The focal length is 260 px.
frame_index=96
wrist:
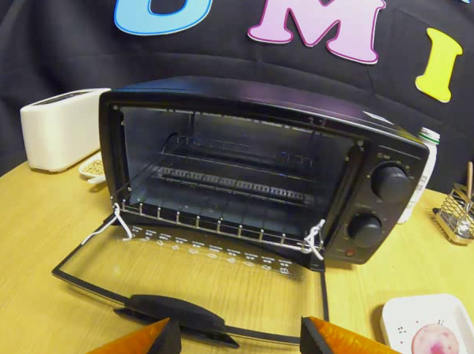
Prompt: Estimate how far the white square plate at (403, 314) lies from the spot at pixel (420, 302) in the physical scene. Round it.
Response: 4 centimeters

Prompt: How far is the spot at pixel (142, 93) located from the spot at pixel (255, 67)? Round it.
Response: 49 centimeters

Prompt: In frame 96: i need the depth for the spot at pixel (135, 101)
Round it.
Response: 23 centimeters

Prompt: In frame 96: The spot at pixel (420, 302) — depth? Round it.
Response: 23 centimeters

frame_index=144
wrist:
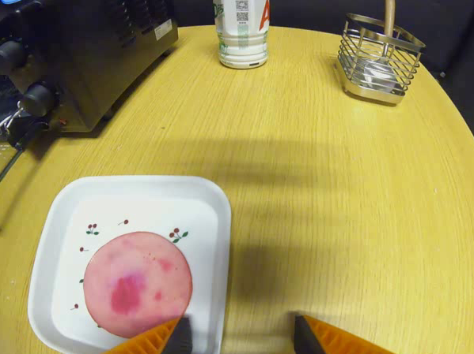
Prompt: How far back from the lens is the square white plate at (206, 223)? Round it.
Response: 19 centimeters

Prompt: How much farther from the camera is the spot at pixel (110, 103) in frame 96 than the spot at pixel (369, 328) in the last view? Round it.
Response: 10 centimeters

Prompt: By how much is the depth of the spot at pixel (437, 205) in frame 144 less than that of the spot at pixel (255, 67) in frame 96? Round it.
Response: 44 centimeters

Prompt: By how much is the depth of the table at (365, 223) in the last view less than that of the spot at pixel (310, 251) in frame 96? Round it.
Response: 8 centimeters

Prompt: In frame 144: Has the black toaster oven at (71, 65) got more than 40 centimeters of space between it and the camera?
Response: no

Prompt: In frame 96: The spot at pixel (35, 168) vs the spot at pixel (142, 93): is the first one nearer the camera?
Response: no

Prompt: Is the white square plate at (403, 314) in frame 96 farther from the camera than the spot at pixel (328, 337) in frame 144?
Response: yes

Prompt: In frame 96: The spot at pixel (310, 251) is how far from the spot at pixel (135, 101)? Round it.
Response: 25 centimeters

